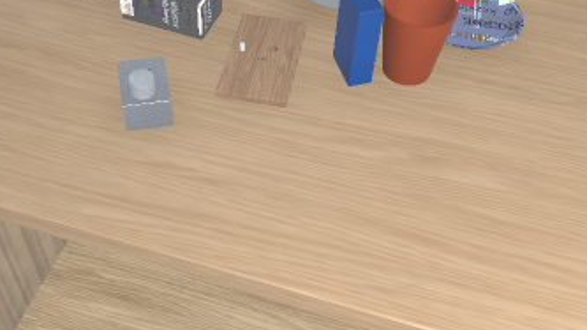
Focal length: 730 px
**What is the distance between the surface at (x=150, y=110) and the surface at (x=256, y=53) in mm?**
157

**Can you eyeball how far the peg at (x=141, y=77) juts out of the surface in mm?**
20

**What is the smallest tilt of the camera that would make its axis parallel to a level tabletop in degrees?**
50

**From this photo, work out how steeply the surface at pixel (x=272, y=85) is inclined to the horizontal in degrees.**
0

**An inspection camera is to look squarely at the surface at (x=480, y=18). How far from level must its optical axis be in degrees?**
90

